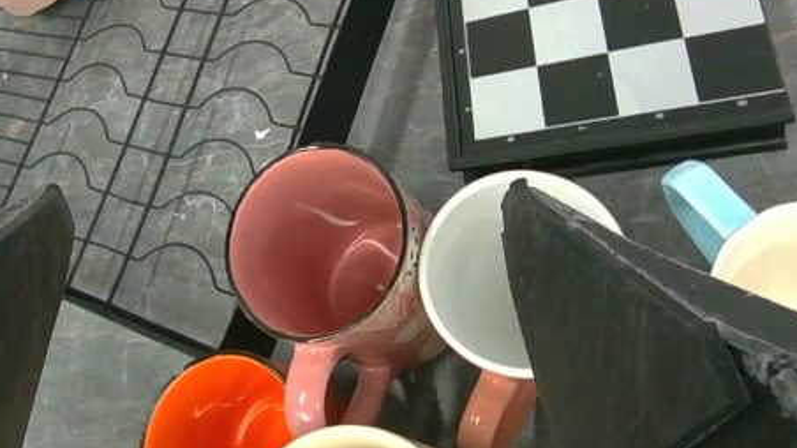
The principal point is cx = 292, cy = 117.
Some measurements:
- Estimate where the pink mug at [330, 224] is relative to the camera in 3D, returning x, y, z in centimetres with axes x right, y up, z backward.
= [2.0, -5.7, -40.3]
